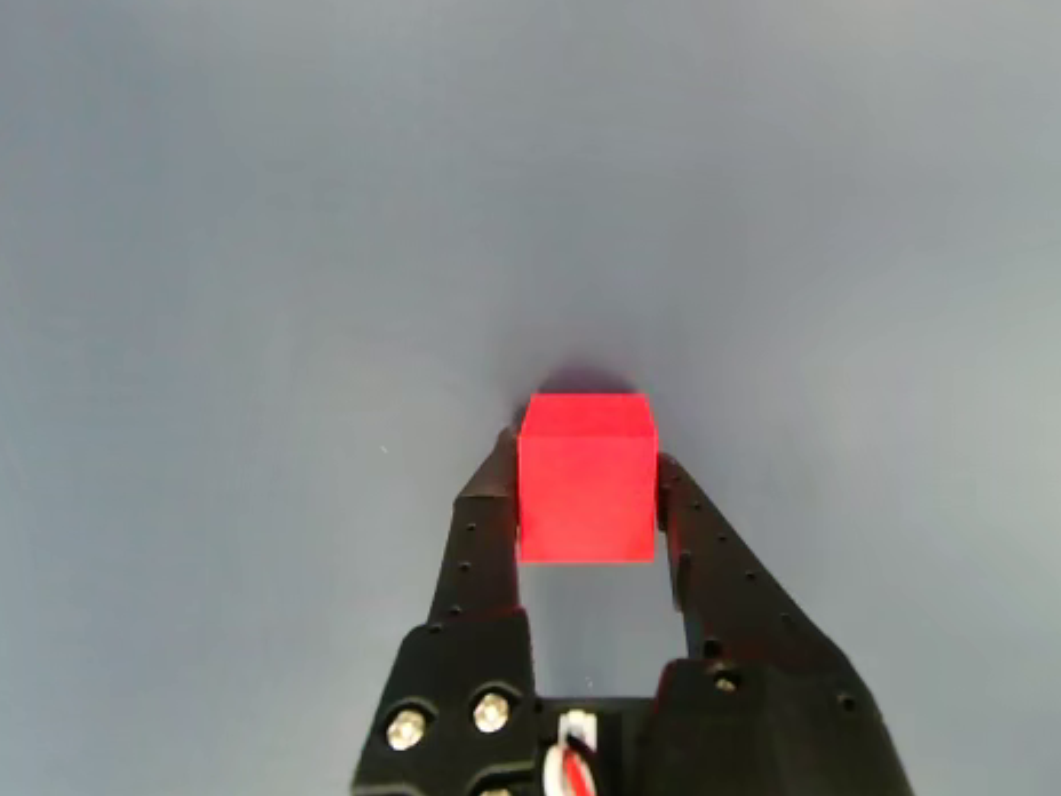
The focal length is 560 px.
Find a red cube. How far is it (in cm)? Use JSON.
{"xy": [588, 444], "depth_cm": 12.1}
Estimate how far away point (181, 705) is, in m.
0.157
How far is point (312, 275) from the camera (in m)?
0.148
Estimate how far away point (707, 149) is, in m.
0.147
